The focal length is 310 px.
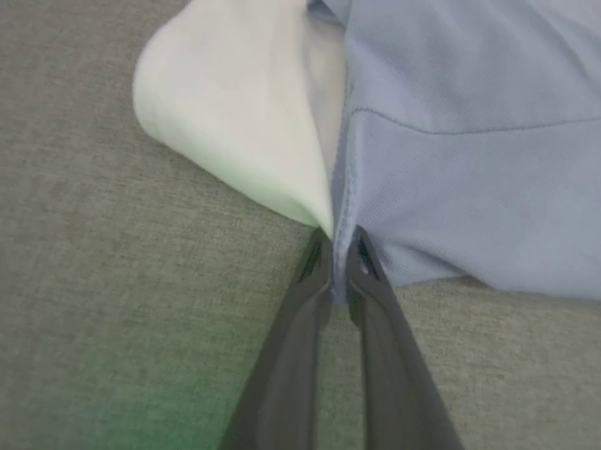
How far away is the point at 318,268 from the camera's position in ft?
0.28

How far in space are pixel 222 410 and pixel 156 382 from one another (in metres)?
0.02

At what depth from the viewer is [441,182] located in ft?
0.35

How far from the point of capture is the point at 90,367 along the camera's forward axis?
88 mm

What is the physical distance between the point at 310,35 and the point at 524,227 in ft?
0.35

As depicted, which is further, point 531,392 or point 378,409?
point 531,392

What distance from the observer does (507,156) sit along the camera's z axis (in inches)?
4.27

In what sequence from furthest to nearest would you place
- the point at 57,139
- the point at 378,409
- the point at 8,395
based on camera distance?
the point at 57,139 → the point at 8,395 → the point at 378,409

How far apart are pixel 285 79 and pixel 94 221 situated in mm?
78

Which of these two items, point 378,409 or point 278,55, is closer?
point 378,409

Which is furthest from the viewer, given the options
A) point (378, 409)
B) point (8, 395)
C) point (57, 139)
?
point (57, 139)

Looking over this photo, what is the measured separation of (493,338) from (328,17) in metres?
0.13

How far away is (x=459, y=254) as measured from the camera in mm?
98

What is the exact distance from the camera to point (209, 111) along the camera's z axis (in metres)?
0.10

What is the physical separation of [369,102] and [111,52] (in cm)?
10.0

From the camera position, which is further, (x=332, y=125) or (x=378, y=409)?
(x=332, y=125)

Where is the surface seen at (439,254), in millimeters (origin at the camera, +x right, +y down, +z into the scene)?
(46, 10, 97)

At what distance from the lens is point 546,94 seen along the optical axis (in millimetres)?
112

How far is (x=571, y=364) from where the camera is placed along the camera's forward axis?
0.322ft

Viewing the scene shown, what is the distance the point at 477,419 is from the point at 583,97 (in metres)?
0.13

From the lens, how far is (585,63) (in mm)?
114

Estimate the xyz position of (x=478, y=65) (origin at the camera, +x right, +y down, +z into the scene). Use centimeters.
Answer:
(7.0, -6.3, 11.1)

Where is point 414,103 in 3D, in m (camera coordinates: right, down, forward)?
(0.043, -0.046, 0.110)
